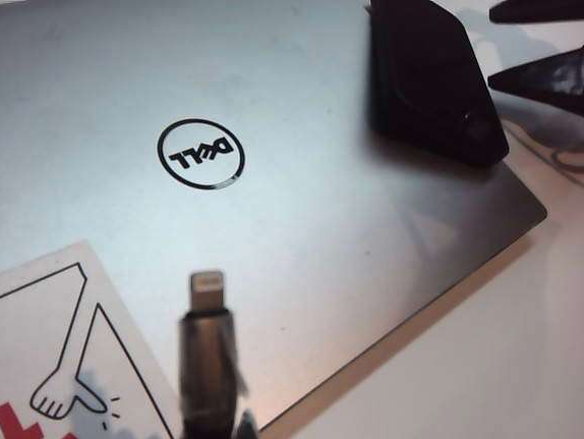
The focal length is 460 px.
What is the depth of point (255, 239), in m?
0.200
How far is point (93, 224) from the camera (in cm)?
18.3
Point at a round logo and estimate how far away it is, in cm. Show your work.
Position in the image: (200, 153)
Endpoints: (158, 153), (243, 153)
Size in pixels = 243 − 158 = 85 px
Real size ≈ 4.0 cm
Depth = focal length × real size / size in pixels = 460 × 4.0 / 85 = 21.6 cm
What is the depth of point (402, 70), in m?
0.261
